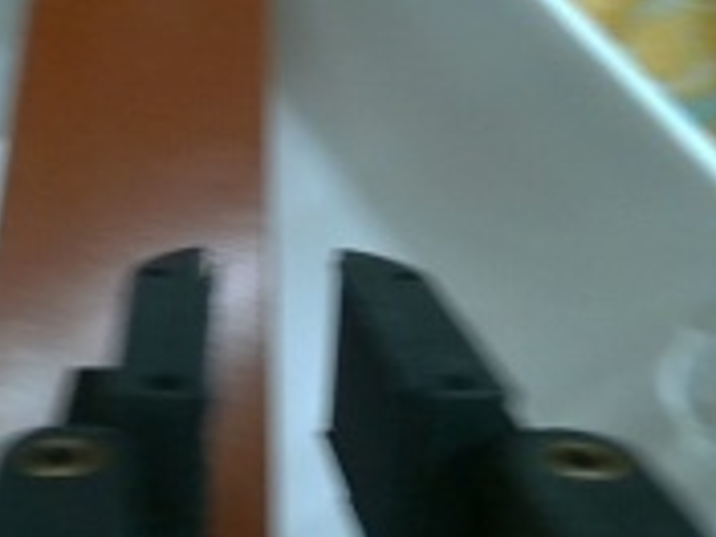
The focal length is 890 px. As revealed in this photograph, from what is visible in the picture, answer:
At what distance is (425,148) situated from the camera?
0.201 meters

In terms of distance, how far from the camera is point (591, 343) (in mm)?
183

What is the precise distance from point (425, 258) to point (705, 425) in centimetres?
8.6

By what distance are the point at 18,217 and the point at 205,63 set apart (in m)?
0.050

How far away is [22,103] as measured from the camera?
16.2 centimetres

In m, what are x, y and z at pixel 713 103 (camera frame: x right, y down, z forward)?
(0.065, -0.030, 0.181)

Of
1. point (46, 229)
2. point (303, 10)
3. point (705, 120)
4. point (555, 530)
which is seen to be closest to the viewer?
point (555, 530)

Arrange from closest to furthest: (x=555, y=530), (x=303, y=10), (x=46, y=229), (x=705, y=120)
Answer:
1. (x=555, y=530)
2. (x=46, y=229)
3. (x=705, y=120)
4. (x=303, y=10)

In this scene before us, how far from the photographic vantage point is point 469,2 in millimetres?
175

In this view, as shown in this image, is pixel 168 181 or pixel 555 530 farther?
pixel 168 181

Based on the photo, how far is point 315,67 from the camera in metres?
0.222

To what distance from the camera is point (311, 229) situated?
22.2 centimetres

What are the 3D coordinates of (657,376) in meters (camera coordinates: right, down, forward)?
(0.051, 0.019, 0.163)

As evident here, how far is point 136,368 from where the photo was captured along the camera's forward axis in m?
0.083

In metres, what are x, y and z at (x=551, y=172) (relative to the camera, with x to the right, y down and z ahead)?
(0.035, -0.018, 0.175)

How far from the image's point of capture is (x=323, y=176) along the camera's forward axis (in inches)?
9.05

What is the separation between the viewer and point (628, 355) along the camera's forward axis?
6.90 inches

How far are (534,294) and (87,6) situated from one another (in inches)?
4.29

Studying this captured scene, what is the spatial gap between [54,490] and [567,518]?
40mm

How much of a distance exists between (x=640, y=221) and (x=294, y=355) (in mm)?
80

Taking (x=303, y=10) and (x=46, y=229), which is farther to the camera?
(x=303, y=10)

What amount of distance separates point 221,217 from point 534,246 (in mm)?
65

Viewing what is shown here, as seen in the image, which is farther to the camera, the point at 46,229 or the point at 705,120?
the point at 705,120
